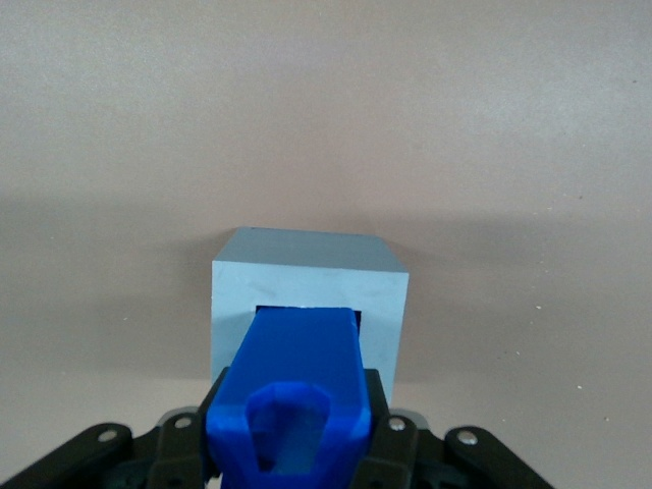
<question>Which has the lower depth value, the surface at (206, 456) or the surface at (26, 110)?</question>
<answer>The surface at (206, 456).</answer>
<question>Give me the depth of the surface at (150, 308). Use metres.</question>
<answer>0.258 m.</answer>
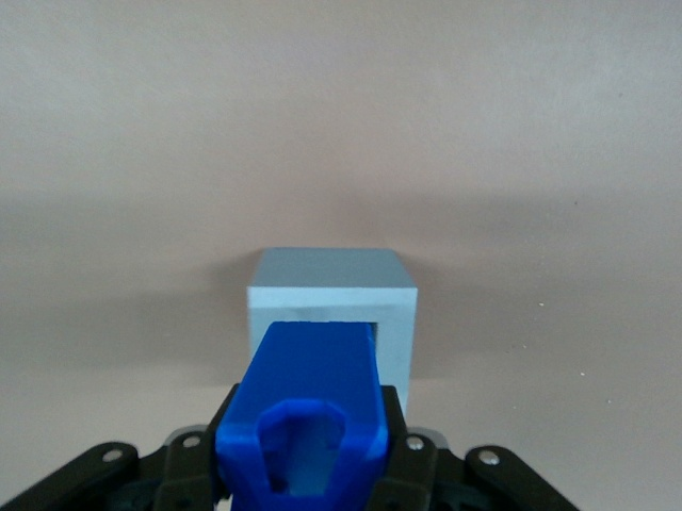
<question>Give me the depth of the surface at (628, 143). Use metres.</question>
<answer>0.292 m.</answer>
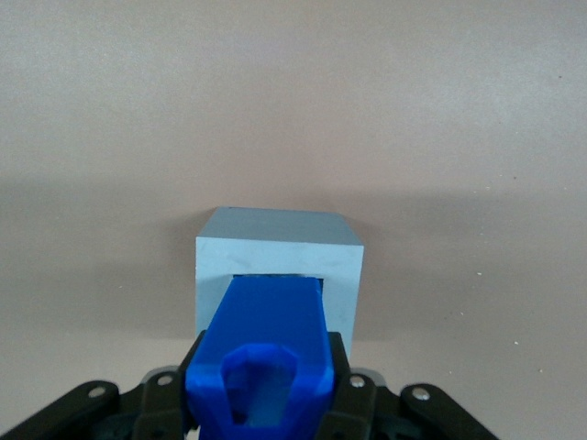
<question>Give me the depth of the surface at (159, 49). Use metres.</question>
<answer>0.233 m.</answer>
